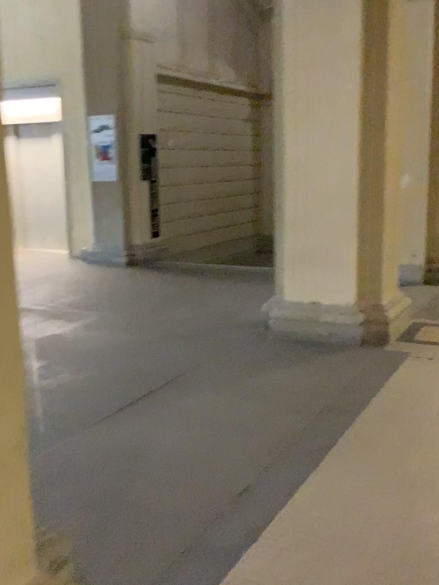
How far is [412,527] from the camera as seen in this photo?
8.40 ft

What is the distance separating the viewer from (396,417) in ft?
11.9

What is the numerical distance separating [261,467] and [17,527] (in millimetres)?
1501

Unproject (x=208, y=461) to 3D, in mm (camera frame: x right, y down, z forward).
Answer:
(-51, 795, 3195)

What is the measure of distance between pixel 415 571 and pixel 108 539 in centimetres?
111

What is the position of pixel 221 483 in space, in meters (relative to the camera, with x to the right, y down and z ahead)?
(0.01, 0.83, 2.97)

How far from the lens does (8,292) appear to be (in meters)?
1.70

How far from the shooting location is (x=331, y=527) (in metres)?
2.57

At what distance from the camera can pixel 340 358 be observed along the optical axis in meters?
4.82

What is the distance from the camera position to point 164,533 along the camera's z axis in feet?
8.49

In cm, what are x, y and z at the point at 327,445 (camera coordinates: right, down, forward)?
(53, 75, 331)

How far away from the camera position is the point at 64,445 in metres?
3.37

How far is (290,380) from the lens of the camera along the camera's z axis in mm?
4359

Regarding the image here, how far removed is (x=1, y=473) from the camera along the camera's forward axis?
1741 millimetres
